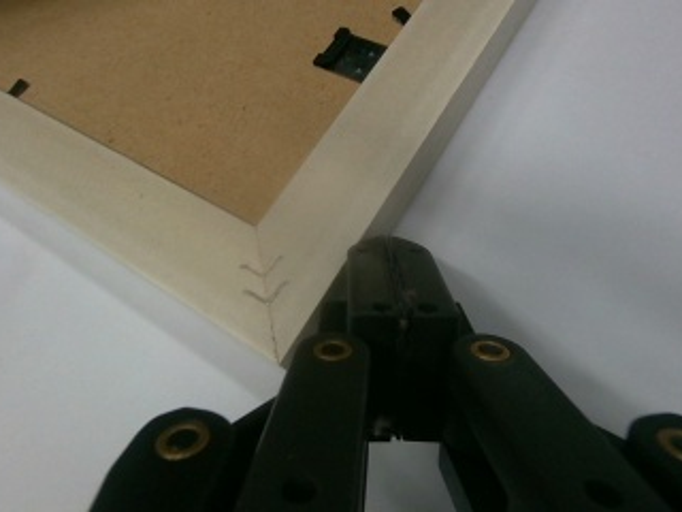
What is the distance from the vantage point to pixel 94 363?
0.117m

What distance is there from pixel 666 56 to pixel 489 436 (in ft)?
0.421

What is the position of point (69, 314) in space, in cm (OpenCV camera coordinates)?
(-7.3, 1.6, 12.3)

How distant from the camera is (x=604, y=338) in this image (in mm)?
102

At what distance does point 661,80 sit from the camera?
127 mm

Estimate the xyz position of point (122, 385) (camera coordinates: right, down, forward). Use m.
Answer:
(-0.053, 0.031, 0.112)

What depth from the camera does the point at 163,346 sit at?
9.8 centimetres

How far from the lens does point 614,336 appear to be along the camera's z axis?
0.102 m

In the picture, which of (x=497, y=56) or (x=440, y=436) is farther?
(x=497, y=56)

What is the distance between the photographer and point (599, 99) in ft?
0.416

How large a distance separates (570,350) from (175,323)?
0.285 ft

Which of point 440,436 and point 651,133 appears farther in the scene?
point 651,133

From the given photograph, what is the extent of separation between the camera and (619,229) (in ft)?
0.367

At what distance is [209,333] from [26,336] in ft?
0.202

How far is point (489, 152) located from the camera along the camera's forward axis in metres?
0.125

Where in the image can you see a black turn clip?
(346, 52)

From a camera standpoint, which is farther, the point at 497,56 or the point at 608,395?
the point at 497,56

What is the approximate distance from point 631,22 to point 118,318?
162 millimetres
